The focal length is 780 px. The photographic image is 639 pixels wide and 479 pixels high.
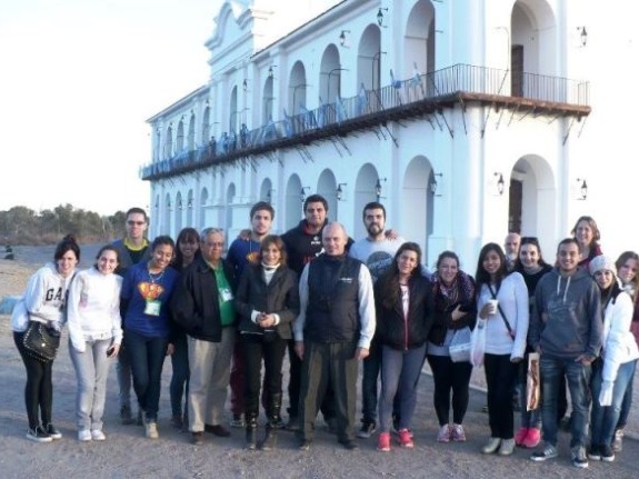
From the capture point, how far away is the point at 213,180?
38263 mm

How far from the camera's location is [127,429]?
7.02 metres

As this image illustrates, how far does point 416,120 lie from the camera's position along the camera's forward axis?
69.2ft

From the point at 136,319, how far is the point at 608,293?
395cm

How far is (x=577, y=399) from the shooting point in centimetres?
618

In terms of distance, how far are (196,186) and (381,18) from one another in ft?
70.2

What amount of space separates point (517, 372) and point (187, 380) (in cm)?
290

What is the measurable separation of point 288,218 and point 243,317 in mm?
24035

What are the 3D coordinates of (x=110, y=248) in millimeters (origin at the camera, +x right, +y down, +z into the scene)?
(-1805, 77, 6701)

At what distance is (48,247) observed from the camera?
6373 centimetres

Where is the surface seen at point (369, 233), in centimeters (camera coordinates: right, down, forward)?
(46, -5, 710)

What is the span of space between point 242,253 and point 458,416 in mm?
2391

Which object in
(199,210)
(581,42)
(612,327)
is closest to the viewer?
(612,327)

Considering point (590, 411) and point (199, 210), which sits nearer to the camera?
point (590, 411)

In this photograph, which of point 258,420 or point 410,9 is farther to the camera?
point 410,9

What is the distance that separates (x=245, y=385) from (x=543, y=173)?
1603 cm

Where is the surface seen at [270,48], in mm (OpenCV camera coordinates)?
(-1942, -7590, 30821)

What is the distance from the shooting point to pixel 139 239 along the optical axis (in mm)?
7154

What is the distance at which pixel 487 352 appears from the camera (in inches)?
254

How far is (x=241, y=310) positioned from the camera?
21.2 feet

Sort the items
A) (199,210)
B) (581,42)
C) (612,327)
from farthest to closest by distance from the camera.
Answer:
(199,210) > (581,42) > (612,327)

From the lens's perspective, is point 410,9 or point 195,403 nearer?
point 195,403

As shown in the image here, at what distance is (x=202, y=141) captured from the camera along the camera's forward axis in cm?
4107
